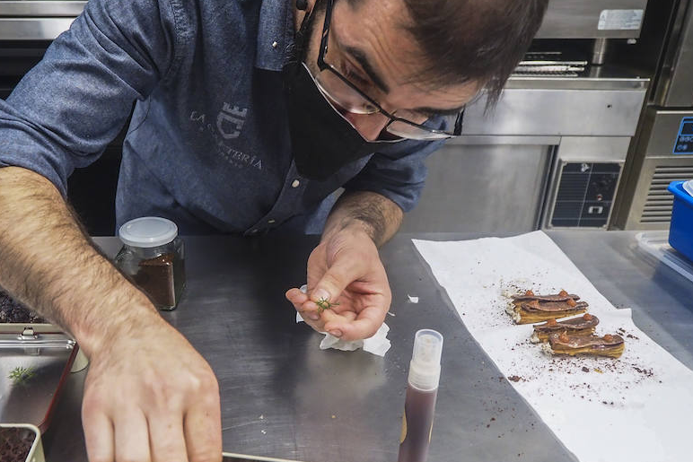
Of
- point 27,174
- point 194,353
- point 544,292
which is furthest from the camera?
point 544,292

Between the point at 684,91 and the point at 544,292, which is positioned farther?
the point at 684,91

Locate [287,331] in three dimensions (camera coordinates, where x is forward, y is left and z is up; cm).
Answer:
(114, 11, -19)

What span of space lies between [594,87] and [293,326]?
1803 mm

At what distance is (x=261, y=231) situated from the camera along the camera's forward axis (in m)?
1.51

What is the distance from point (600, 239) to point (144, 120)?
3.85ft

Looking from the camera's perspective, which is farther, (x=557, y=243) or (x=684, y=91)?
(x=684, y=91)

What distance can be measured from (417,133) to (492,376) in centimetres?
44

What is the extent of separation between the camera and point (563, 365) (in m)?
1.15

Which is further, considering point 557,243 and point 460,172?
point 460,172

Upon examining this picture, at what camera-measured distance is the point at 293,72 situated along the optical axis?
1.04 meters

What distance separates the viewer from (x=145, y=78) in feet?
3.59

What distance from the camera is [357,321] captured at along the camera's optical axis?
42.0 inches

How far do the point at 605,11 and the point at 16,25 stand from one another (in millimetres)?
2189

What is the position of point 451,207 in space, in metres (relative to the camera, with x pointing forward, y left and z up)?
(2.61, -0.42, 0.10)

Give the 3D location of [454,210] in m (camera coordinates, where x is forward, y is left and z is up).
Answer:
(2.61, -0.44, 0.09)

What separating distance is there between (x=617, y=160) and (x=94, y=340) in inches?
91.9

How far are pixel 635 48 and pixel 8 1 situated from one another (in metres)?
2.51

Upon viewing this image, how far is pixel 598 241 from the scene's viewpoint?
159 centimetres

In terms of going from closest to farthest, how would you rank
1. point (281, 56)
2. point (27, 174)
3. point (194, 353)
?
point (194, 353), point (27, 174), point (281, 56)

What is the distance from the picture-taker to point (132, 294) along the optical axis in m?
0.81

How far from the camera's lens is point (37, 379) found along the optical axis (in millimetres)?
918

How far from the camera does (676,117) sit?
255cm
